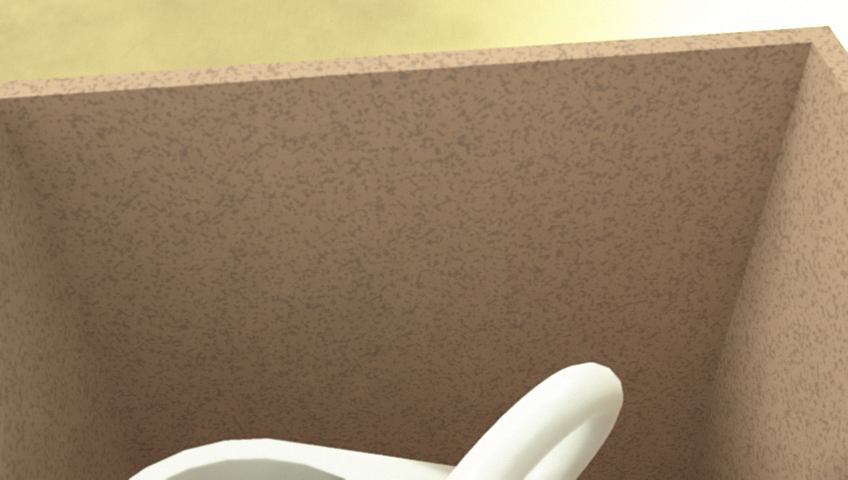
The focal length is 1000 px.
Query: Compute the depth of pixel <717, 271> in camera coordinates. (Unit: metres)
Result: Looks like 0.286 meters.
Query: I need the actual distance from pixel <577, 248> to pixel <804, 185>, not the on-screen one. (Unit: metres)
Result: My estimate is 0.061 meters.
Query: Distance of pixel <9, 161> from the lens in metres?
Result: Maybe 0.231 meters.
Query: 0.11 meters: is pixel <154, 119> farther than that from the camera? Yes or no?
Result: Yes
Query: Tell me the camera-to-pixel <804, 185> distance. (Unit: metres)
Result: That's 0.244 meters.
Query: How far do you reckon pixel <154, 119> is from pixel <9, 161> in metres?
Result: Best guess: 0.035 meters.
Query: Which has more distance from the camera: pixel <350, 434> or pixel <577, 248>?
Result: It would be pixel <350, 434>.
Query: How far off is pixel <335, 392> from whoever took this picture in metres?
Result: That's 0.309 meters.
